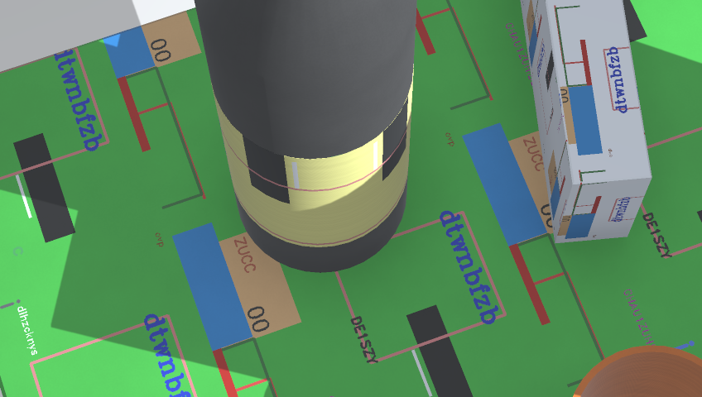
- Which of these is closer to the viewer: point (2, 87) or point (631, 394)?
- Point (631, 394)
- Report the point-to-point distance between point (2, 87) and point (517, 157).
- 10.8 in
- How far do you reckon point (565, 212) is from point (462, 251)?
- 2.6 in
- dist point (653, 79) to point (631, 394)?
- 7.7 in
